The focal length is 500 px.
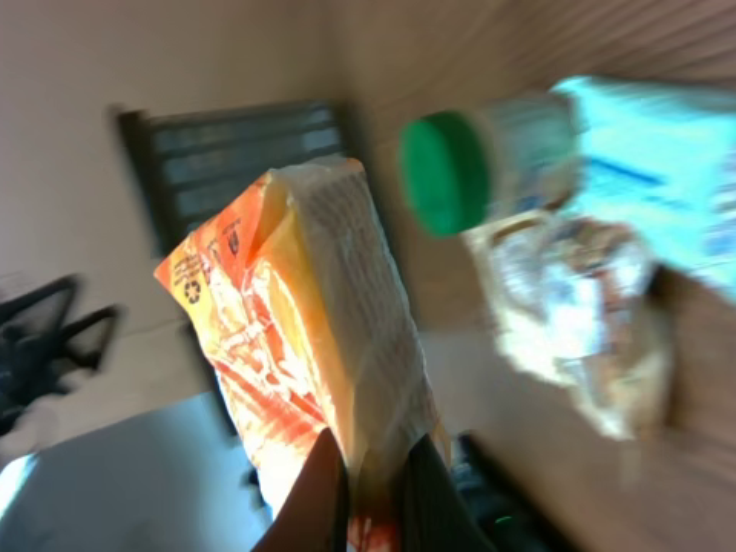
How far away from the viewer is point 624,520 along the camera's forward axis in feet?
1.097

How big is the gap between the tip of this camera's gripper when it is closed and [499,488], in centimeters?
46.3

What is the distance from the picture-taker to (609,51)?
22.7cm

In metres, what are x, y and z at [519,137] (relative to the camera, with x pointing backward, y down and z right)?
(-0.243, -0.069, 0.075)

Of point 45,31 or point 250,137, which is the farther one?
point 45,31

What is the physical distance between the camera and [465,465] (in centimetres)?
56.4

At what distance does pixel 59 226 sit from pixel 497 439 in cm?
71.9

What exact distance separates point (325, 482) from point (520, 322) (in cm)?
28.6

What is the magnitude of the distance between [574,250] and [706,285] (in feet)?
0.192

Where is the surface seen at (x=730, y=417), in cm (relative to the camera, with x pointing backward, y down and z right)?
(-22.4, 6.7, 17.1)

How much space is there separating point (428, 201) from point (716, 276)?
13.9cm

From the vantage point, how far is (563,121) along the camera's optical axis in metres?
0.250

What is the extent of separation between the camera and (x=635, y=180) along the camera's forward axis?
7.93 inches

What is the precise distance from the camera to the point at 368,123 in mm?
601

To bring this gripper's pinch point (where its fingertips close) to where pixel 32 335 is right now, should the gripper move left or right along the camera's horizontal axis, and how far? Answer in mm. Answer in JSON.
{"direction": "left", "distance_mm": 321}

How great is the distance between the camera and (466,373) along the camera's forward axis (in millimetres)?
545

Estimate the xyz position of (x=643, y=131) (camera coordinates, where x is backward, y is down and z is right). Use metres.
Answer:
(-0.193, -0.058, 0.111)

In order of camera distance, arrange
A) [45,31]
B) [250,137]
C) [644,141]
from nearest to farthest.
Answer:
[644,141]
[250,137]
[45,31]

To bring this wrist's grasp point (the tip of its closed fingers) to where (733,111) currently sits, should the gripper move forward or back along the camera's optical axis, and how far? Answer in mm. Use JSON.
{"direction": "forward", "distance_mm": 71}

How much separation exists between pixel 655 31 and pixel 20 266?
872 millimetres

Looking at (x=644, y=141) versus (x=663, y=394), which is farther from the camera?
(x=663, y=394)

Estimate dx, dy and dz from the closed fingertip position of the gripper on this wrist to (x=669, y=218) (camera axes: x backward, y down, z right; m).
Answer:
(-0.096, -0.057, 0.115)

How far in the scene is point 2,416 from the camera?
1.555 feet

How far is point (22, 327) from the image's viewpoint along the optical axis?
47.9 cm

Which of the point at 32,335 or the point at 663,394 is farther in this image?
the point at 32,335

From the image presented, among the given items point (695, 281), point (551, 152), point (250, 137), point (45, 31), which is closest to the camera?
point (695, 281)

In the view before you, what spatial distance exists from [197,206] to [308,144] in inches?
5.91
